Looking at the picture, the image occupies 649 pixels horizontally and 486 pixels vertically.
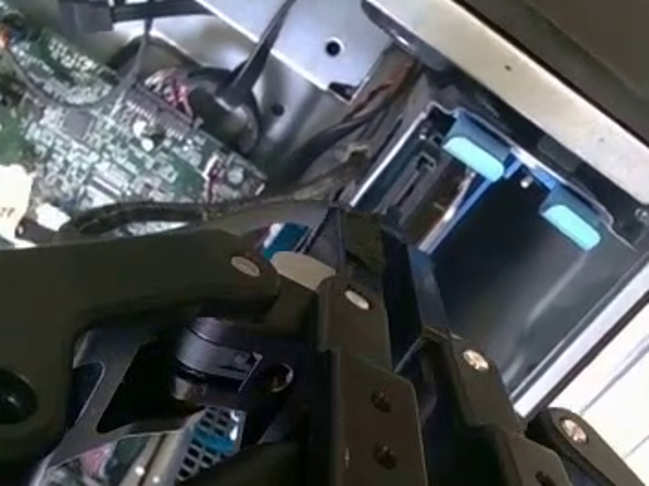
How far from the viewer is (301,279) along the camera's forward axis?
0.403ft

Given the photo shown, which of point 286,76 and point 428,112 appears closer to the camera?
point 428,112

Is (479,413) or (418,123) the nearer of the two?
(479,413)

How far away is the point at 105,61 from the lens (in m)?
0.331

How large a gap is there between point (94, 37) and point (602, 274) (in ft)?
0.788

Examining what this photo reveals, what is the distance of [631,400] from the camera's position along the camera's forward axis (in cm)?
38.1

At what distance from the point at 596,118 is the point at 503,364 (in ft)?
0.296

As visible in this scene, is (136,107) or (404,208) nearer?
(404,208)

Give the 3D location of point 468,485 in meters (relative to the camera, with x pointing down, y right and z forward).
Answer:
(0.032, 0.019, 0.095)

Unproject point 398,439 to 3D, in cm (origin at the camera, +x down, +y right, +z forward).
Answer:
(2.3, 0.9, 8.5)

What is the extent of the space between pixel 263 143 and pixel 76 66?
0.087m

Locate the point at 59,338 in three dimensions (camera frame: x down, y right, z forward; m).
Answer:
(0.010, -0.028, 0.078)

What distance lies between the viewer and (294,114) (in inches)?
13.22

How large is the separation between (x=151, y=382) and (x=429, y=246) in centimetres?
11.6

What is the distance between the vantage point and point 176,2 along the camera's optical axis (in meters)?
0.296

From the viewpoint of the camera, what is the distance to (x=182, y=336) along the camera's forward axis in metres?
0.102

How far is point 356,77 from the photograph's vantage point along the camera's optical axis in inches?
9.34

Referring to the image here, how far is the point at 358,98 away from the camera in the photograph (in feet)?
0.795

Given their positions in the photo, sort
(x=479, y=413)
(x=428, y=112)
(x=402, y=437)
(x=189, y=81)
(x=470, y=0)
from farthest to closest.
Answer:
(x=189, y=81) > (x=428, y=112) > (x=470, y=0) > (x=479, y=413) > (x=402, y=437)

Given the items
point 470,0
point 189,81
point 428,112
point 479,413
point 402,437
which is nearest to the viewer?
point 402,437

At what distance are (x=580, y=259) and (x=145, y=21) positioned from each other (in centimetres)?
19.3

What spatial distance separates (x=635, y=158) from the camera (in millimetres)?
168

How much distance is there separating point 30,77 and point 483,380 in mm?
278
